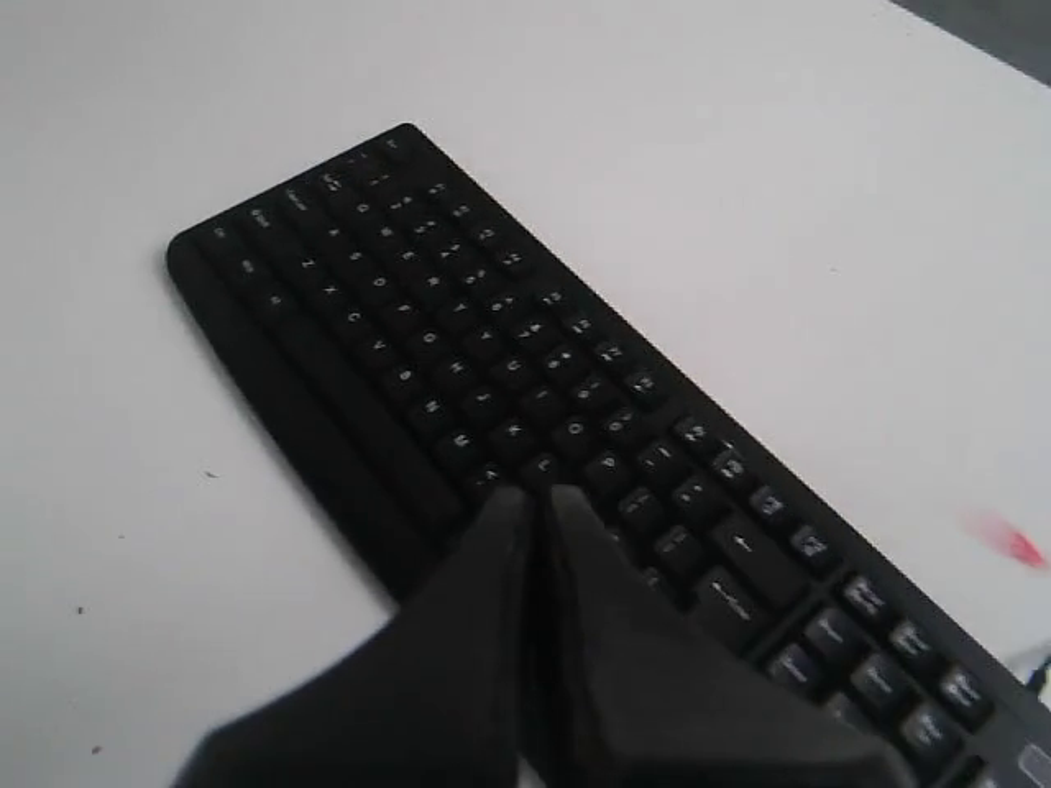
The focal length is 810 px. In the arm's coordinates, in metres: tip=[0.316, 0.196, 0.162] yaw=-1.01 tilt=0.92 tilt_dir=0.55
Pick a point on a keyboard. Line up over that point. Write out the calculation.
Keyboard: at (421, 357)
Spot straight below the gripper: (508, 750)
Offset right in the image: about -0.039 m
Offset up in the image: about 0.145 m
Image right, in the arm's axes = (cos(yaw), sin(yaw)) = (cos(-1.01), sin(-1.01)) = (0.532, -0.847)
Image up, in the arm's axes = (-sin(yaw), cos(yaw)) = (0.847, 0.532)
Move = offset right * image right + offset up * image up = -0.039 * (0.532, -0.847) + 0.145 * (0.847, 0.532) = (0.102, 0.110) m
New position = tip + move = (0.316, 0.196) + (0.102, 0.110) = (0.418, 0.306) m
Distance to move = sqrt(0.102^2 + 0.110^2) = 0.150 m
Lined up already (within 0.02 m)? 0.150 >= 0.02, so no
